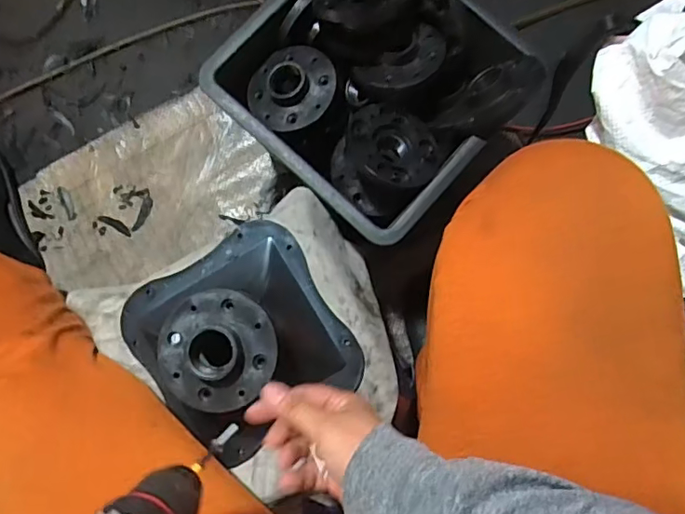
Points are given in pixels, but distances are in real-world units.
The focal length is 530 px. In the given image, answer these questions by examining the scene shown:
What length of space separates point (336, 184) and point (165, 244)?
1.105 feet

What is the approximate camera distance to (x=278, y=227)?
0.505 metres

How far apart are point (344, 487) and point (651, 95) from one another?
15.60 inches

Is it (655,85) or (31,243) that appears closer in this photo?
(655,85)

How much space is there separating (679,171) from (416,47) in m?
0.269

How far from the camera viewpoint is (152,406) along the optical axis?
0.467m

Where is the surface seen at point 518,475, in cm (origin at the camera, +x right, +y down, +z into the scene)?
(11.0, 13.6, 32.9)

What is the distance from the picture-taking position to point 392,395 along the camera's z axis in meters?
0.484

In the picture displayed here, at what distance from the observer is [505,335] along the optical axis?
0.359m

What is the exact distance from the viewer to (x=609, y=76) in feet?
1.546

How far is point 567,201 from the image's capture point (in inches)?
13.65

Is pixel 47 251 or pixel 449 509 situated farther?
pixel 47 251

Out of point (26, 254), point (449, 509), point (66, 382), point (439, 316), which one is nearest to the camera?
point (449, 509)

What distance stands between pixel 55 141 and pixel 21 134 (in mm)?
49

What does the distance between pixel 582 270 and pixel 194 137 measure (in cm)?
60.6

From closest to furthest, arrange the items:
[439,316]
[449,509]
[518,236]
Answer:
[449,509], [518,236], [439,316]

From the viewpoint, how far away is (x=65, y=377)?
0.457 meters

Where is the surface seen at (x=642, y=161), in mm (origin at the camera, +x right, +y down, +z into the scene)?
(262, -83, 461)

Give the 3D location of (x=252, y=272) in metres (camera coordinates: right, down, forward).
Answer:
(-0.083, 0.014, 0.495)

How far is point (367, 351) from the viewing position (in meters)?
0.491

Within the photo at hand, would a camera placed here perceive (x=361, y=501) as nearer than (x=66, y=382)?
Yes

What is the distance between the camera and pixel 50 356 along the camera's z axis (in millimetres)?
476

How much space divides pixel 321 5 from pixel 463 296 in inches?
12.66
